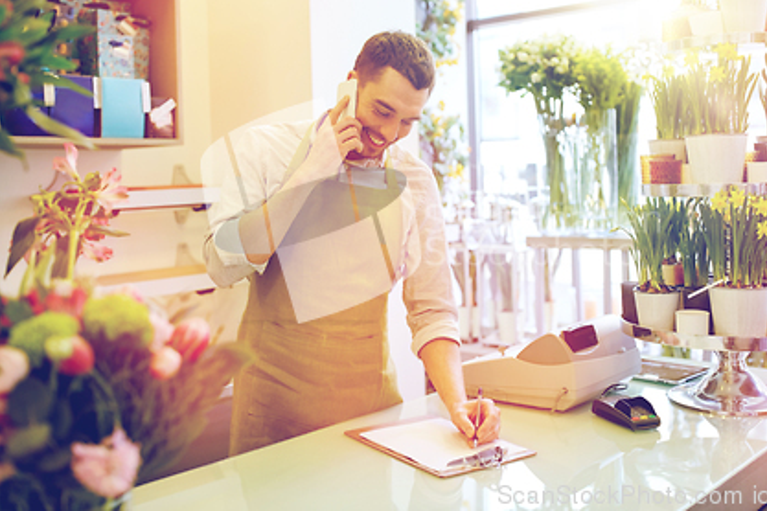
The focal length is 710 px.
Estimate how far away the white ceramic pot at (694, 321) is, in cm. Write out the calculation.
Opposite edges: (675, 322), (709, 322)
Physical span ≈ 7.1 cm
Apparent span = 709 - 675 = 34 px
Distance from the camera = focal length × physical span / apparent span = 710 × 7.1 / 34 = 148.3 cm
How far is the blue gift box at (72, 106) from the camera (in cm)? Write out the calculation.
Opposite edges: (85, 76), (85, 136)
Physical span ≈ 17.6 cm
Apparent span = 136 - 76 = 60 px
Distance from the camera = focal length × physical span / apparent span = 710 × 17.6 / 60 = 208.3 cm
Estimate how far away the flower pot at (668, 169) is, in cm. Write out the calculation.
Opposite edges: (649, 171), (681, 171)
Physical span ≈ 7.2 cm
Apparent span = 681 - 649 = 32 px
Distance from the camera = focal length × physical span / apparent span = 710 × 7.2 / 32 = 159.8 cm
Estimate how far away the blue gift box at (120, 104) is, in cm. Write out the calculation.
Opposite edges: (122, 78), (122, 138)
Physical span ≈ 18.5 cm
Apparent span = 138 - 78 = 60 px
Distance from the camera = focal length × physical span / apparent span = 710 × 18.5 / 60 = 218.9 cm
